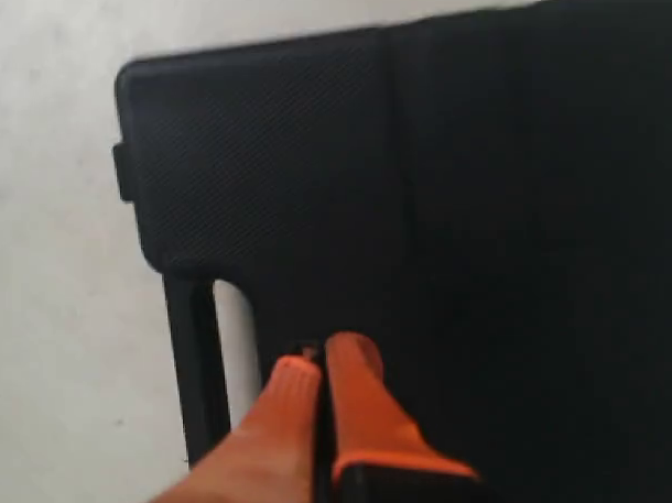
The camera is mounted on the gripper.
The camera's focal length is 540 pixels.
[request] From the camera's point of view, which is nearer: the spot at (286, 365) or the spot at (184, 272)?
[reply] The spot at (286, 365).
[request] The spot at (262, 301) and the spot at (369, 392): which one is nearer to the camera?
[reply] The spot at (369, 392).
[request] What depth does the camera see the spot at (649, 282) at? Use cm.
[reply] About 20.2 cm.
